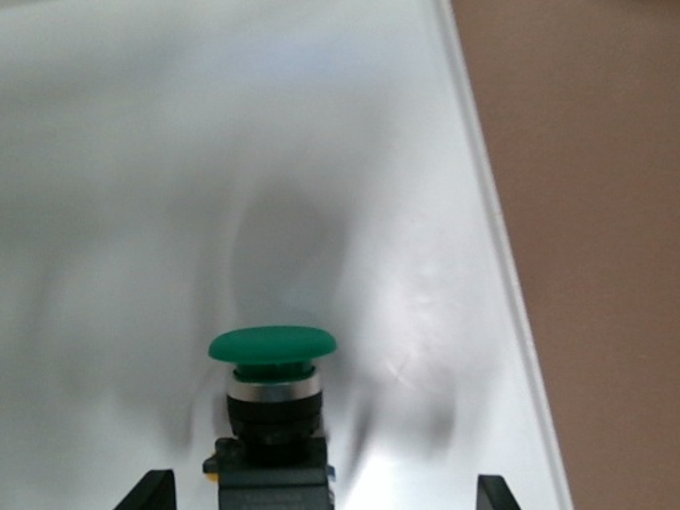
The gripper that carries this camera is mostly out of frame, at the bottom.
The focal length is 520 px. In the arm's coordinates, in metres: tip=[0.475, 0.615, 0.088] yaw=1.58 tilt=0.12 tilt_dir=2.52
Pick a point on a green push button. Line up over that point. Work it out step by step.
Green push button: pixel (271, 457)
Going straight down, the gripper lands at: (330, 486)
Offset right in the image ≈ -0.017 m
Offset up in the image ≈ 0.013 m
Image right, in the arm's axes = (cos(yaw), sin(yaw)) = (cos(1.58), sin(1.58)) = (-0.009, 1.000)
Image up, in the arm's axes = (-sin(yaw), cos(yaw)) = (-1.000, -0.009)
Move = offset right * image right + offset up * image up = -0.017 * (-0.009, 1.000) + 0.013 * (-1.000, -0.009) = (-0.013, -0.017) m
Target = tip + move = (0.475, 0.615) + (-0.013, -0.017) = (0.462, 0.598) m
Distance to move = sqrt((-0.013)^2 + (-0.017)^2) = 0.021 m
Lined up to begin with (within 0.02 m)? 0.021 >= 0.02, so no
